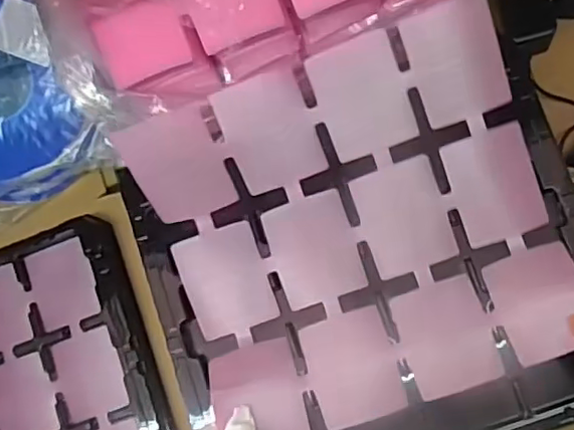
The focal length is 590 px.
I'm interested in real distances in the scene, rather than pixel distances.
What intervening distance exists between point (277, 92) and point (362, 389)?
25.5cm

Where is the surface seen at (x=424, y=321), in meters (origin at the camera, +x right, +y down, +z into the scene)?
(0.115, 0.089, 0.475)

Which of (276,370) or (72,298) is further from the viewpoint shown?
(72,298)

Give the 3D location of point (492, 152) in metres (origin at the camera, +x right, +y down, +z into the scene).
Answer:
(0.171, -0.053, 0.478)

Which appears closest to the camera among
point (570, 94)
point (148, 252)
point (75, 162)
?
point (148, 252)

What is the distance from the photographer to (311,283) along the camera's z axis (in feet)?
1.638

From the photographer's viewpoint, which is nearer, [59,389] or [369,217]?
[369,217]

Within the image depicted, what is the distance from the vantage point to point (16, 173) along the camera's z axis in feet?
2.225

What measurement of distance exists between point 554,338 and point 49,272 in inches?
20.84

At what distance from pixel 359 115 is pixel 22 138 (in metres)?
0.377

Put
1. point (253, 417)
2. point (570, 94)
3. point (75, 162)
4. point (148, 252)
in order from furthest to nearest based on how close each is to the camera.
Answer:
point (75, 162)
point (570, 94)
point (148, 252)
point (253, 417)

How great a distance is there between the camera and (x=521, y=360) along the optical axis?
44.5 cm

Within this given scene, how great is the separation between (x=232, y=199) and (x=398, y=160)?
0.479 feet

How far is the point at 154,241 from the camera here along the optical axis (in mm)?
537

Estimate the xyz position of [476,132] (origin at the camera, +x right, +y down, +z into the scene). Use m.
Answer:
(0.158, -0.069, 0.477)

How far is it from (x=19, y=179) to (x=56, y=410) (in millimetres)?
250

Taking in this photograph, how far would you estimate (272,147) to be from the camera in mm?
508

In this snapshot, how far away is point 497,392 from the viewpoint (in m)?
0.447

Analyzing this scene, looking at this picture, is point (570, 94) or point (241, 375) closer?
point (241, 375)

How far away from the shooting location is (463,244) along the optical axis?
1.571 ft

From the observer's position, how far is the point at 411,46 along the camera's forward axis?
1.552 ft

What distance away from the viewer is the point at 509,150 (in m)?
0.476

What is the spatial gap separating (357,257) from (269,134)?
127mm
